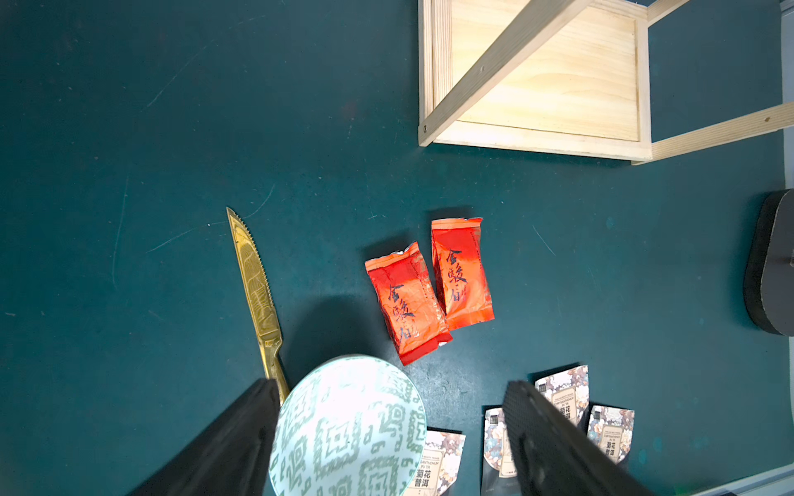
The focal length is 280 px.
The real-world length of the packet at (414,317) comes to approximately 3.7 inches.
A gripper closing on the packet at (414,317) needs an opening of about 1.9 inches.
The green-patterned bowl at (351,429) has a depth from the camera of 9.9 inches.
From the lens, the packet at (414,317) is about 10.0 inches away.
